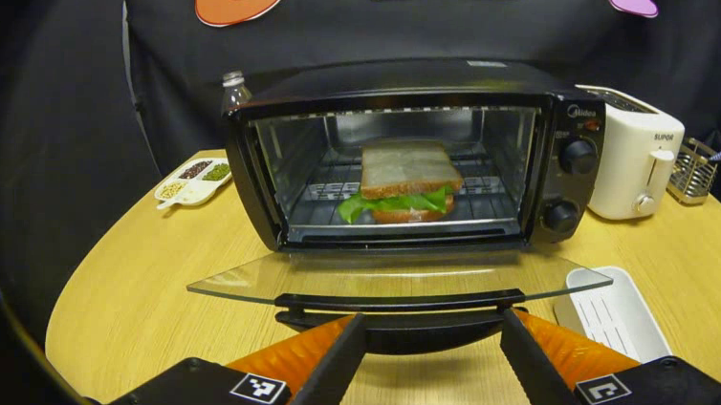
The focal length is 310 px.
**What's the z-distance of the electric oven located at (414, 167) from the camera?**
I'd estimate 29.9 centimeters.

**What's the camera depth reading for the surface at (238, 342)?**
Close to 24.7 centimeters.

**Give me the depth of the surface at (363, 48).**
Approximately 54.4 centimeters.

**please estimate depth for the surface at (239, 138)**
Somewhere near 24.3 centimeters.

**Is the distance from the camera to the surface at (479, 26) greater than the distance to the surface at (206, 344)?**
yep

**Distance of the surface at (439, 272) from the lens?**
It's roughly 27.9 centimeters from the lens.

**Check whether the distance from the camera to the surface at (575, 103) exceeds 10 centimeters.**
yep

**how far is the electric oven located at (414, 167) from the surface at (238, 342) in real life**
26.4 centimeters

